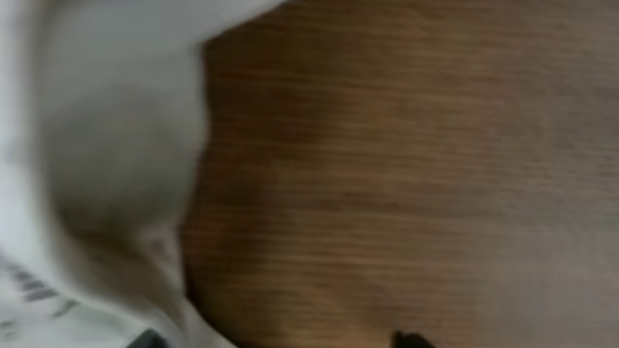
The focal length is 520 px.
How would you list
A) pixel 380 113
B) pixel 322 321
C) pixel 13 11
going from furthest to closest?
pixel 322 321 → pixel 380 113 → pixel 13 11

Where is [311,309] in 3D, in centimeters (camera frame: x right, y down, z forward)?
(0.1, 3.6, 13.9)

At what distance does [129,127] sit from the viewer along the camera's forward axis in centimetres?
10.8

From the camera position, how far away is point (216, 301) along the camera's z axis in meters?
0.138

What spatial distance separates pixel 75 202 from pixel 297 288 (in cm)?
5.9

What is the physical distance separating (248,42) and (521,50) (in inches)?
2.23

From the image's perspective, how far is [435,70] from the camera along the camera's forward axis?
10.9 cm

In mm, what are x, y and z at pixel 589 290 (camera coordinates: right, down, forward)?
(72, 30, 136)

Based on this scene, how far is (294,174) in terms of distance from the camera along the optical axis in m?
0.120

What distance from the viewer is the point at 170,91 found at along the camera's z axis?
0.105 metres

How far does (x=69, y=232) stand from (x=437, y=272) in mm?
90

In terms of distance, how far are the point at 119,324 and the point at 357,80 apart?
0.270 feet

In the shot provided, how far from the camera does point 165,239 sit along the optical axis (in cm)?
12.2

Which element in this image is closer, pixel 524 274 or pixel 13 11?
pixel 13 11

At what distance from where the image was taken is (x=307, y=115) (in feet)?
0.373

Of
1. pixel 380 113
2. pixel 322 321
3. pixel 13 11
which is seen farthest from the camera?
pixel 322 321

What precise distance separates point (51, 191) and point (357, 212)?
70mm

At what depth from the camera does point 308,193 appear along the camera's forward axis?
0.402 ft

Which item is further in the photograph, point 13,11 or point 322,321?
point 322,321

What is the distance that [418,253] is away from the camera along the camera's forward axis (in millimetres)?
130

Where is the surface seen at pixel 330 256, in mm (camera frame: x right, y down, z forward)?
(5, 21, 131)

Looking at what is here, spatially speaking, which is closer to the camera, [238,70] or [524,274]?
[238,70]

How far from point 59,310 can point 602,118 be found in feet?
0.438
